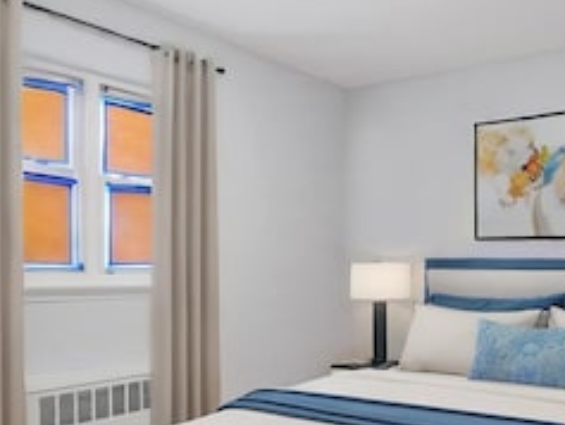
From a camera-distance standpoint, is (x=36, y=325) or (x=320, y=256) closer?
(x=36, y=325)

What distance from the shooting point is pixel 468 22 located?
408 centimetres

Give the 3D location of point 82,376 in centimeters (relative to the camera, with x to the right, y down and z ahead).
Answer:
(-99, 81, 346)

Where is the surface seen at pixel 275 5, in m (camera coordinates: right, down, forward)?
(-0.04, -1.05, 3.84)

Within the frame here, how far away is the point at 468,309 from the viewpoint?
4.22 m

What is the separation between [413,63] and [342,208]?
1.15 metres

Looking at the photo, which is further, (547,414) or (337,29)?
(337,29)

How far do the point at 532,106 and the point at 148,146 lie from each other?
93.5 inches

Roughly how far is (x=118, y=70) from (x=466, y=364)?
236 cm

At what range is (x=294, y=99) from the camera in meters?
4.96

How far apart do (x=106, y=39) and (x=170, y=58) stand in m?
0.37

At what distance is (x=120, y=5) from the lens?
3.79 m

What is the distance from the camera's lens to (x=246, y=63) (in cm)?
458

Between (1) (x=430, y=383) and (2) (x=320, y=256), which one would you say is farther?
(2) (x=320, y=256)

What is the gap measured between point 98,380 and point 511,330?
81.2 inches

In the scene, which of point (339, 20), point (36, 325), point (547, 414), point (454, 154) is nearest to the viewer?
point (547, 414)

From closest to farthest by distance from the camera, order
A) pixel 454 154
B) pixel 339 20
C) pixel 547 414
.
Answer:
pixel 547 414 → pixel 339 20 → pixel 454 154

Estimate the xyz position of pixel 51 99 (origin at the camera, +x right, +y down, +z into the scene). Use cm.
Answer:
(-116, -56, 365)

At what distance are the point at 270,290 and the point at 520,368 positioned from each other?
1738mm

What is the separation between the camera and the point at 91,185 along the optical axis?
3.73 metres

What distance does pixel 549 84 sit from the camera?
15.0ft

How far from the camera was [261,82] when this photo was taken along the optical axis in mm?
4687

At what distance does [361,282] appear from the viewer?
4.79 metres
